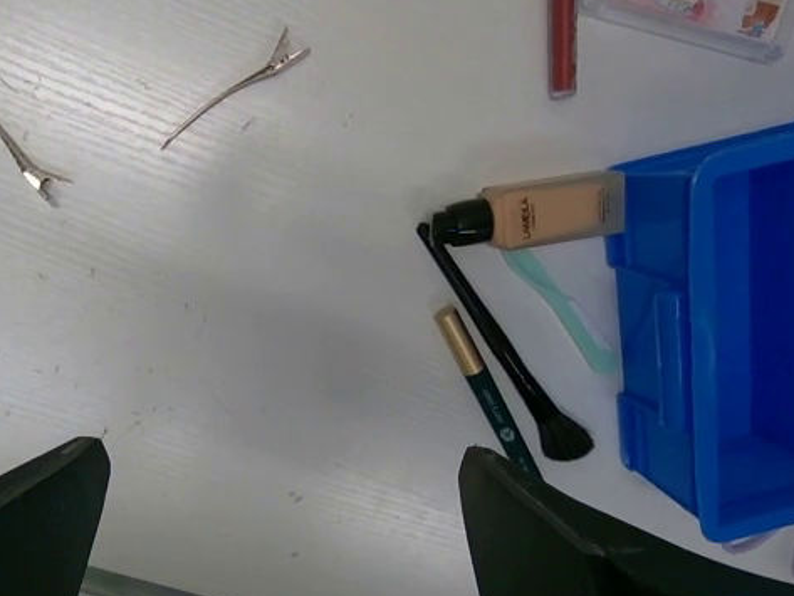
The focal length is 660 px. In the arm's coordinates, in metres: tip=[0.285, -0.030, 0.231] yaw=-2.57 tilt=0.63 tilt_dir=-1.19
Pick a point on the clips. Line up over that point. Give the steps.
Clips: pixel (235, 88)
Spot straight below the gripper: (240, 305)
Error right in the picture ~ -0.001 m
Error up in the picture ~ 0.109 m
Picture right, in the arm's axes = (cos(yaw), sin(yaw)) = (cos(-2.57), sin(-2.57)) = (-0.841, -0.541)
Picture up, in the arm's axes = (-sin(yaw), cos(yaw)) = (0.541, -0.841)
Move = error right * picture right + error up * picture up = -0.001 * (-0.841, -0.541) + 0.109 * (0.541, -0.841) = (0.060, -0.091) m
New position = tip + move = (0.285, -0.030) + (0.060, -0.091) = (0.345, -0.121) m
Length of the move = sqrt(0.060**2 + (-0.091)**2) = 0.109 m
Lined up to begin with (within 0.02 m)? 0.109 >= 0.02, so no
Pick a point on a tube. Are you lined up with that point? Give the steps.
Tube: pixel (544, 212)
Spot straight below the gripper: (240, 305)
Error right in the picture ~ 0.152 m
Error up in the picture ~ 0.052 m
Picture right, in the arm's axes = (cos(yaw), sin(yaw)) = (cos(-2.57), sin(-2.57)) = (-0.841, -0.541)
Picture up, in the arm's axes = (-sin(yaw), cos(yaw)) = (0.541, -0.841)
Move = error right * picture right + error up * picture up = 0.152 * (-0.841, -0.541) + 0.052 * (0.541, -0.841) = (-0.100, -0.126) m
New position = tip + move = (0.285, -0.030) + (-0.100, -0.126) = (0.185, -0.156) m
Length of the move = sqrt((-0.100)**2 + (-0.126)**2) = 0.161 m
Lined up (within 0.02 m)? 0.161 >= 0.02, so no
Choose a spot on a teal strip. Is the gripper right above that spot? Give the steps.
Teal strip: pixel (558, 306)
Spot straight below the gripper: (240, 305)
Error right in the picture ~ 0.181 m
Error up in the picture ~ -0.001 m
Picture right, in the arm's axes = (cos(yaw), sin(yaw)) = (cos(-2.57), sin(-2.57)) = (-0.841, -0.541)
Picture up, in the arm's axes = (-sin(yaw), cos(yaw)) = (0.541, -0.841)
Move = error right * picture right + error up * picture up = 0.181 * (-0.841, -0.541) + (-0.001) * (0.541, -0.841) = (-0.153, -0.097) m
New position = tip + move = (0.285, -0.030) + (-0.153, -0.097) = (0.132, -0.127) m
Length of the move = sqrt((-0.153)**2 + (-0.097)**2) = 0.181 m
Lined up (within 0.02 m)? 0.181 >= 0.02, so no
